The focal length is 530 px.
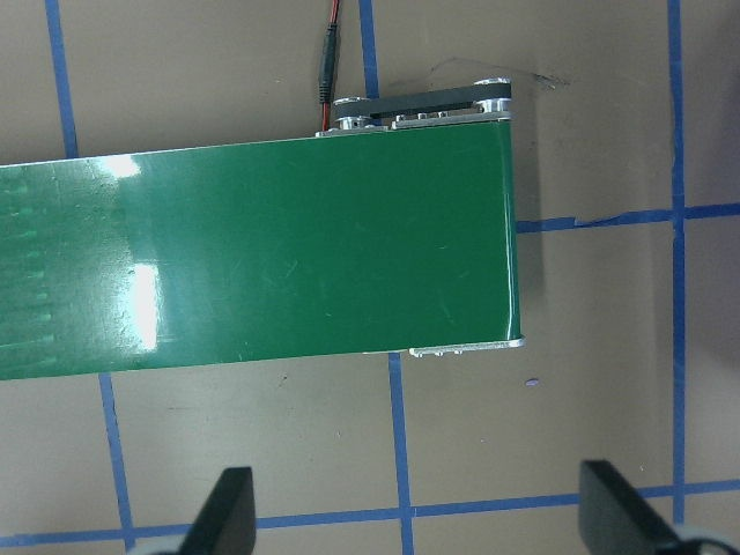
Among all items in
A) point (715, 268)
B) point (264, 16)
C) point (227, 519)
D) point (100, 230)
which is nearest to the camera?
point (227, 519)

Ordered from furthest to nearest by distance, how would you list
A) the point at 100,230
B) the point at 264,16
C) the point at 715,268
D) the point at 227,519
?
the point at 715,268, the point at 264,16, the point at 100,230, the point at 227,519

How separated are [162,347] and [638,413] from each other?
38.8 centimetres

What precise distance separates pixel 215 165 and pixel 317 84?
0.116 meters

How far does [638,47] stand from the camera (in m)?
0.414

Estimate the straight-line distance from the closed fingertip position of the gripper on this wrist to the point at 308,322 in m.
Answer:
0.219

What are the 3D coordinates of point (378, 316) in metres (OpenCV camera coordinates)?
(0.001, 0.029, 0.368)

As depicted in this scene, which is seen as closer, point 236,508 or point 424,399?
point 236,508

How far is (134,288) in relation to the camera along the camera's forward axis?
0.366m

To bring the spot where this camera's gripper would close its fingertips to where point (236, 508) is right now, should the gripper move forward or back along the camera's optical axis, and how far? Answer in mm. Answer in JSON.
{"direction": "back", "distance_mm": 34}

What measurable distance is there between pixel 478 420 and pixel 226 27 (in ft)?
1.238

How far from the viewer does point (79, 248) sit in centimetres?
36.2

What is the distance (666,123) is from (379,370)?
0.304m

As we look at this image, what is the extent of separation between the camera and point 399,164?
1.168ft

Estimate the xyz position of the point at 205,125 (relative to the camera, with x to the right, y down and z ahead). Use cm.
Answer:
(-13.6, -11.7, 42.2)

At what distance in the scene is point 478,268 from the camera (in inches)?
14.40

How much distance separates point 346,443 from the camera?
1.503 ft

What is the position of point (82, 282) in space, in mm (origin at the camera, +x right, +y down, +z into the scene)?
(-202, 6, 365)

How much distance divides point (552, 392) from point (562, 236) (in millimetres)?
132

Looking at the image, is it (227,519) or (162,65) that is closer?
(227,519)

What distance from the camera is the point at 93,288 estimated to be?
0.366 metres

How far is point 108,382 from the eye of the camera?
0.452 m

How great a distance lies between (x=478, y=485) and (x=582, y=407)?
0.366 ft

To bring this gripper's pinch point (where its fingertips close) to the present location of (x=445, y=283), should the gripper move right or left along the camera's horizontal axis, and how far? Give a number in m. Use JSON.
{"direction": "right", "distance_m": 0.036}

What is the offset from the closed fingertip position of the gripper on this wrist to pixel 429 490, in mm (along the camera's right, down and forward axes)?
(35, 128, 305)

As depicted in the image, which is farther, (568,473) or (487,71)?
(568,473)

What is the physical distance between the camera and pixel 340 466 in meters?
0.461
